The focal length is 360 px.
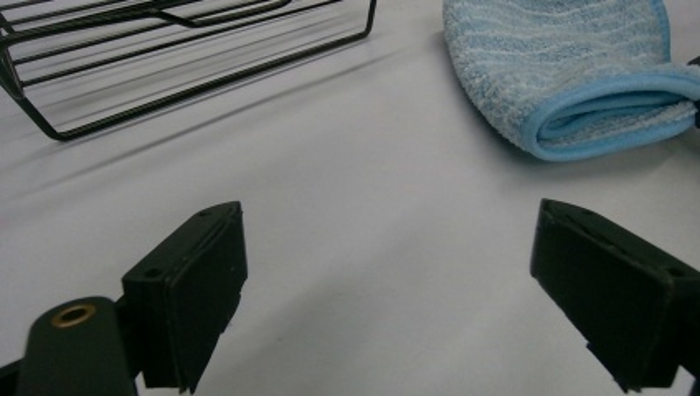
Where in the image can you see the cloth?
[570,75]

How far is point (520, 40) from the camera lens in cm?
22.4

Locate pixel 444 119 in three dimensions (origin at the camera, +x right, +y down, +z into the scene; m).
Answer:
(0.055, -0.045, 0.205)

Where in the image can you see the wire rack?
[164,50]

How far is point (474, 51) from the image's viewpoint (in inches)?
8.59

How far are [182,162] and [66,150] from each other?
56 mm

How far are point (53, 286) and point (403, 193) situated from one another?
0.15m

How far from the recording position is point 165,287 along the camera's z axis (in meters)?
0.06

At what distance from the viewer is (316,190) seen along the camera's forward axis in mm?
168

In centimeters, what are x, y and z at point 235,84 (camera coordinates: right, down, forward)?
(-6.7, -6.6, 20.9)

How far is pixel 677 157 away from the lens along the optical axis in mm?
200

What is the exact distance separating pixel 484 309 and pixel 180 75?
0.20 metres

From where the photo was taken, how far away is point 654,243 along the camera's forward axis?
16.4 centimetres

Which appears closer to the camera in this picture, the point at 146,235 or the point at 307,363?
the point at 307,363

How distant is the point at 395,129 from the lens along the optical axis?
196 mm

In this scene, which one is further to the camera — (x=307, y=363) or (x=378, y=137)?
(x=378, y=137)

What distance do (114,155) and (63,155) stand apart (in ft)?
0.08

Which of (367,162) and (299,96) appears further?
(299,96)

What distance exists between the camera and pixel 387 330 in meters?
0.13
